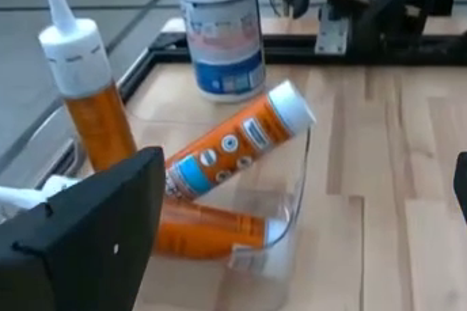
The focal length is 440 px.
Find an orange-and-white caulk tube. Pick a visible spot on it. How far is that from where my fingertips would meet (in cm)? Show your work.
Where the fingertips would meet: pixel (317, 169), depth ~ 11.0 cm
Orange-and-white caulk tube: pixel (274, 117), depth ~ 39.8 cm
Forward = object depth - fingertip depth = 39.8 - 11.0 = 28.8 cm
Right of the fingertips ~ -1.2 cm
Down from the fingertips ~ 0.3 cm
Straight-line distance = sqrt(forward**2 + right**2 + down**2) = sqrt(28.8**2 + (-1.2)**2 + 0.3**2) = 28.8 cm
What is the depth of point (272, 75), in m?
0.697
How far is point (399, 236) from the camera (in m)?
0.448
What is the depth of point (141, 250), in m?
0.091
